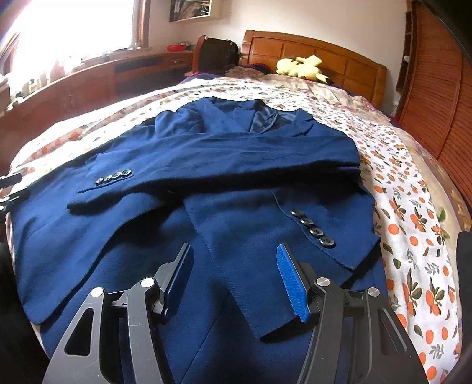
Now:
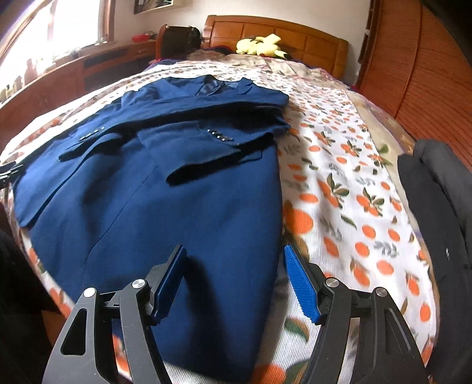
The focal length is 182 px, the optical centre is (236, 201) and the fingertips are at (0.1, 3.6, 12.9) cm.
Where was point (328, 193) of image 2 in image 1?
[408, 299]
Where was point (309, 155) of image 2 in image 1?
[389, 240]
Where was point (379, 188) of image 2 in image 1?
[441, 275]
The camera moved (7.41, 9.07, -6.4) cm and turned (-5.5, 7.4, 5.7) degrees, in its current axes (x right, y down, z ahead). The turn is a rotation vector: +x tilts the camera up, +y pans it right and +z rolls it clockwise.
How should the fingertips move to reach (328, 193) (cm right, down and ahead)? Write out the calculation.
Same point in image 1: (408, 299)
Lens distortion: too large to triangulate
Depth by eye ~ 21.0 cm
Right of the camera ~ 11.7 cm
Down from the camera ~ -1.0 cm
From the fingertips = (right, down, depth) - fingertips = (11.7, -1.0, 21.0) - (0.1, 3.6, 12.9) = (11.6, -4.6, 8.1) cm
Would closing now pinch that exact spot? no
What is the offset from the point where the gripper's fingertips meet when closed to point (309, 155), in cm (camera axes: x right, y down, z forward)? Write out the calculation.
Same point in image 1: (389, 240)
Lens distortion: too large to triangulate
Depth by eye ~ 27.3 cm
Right of the camera ~ 11.8 cm
Down from the camera ~ -7.4 cm
From the fingertips = (right, down, depth) - fingertips = (11.8, -7.4, 27.3) - (0.1, 3.6, 12.9) = (11.7, -11.0, 14.4) cm
Would closing now pinch that exact spot? no
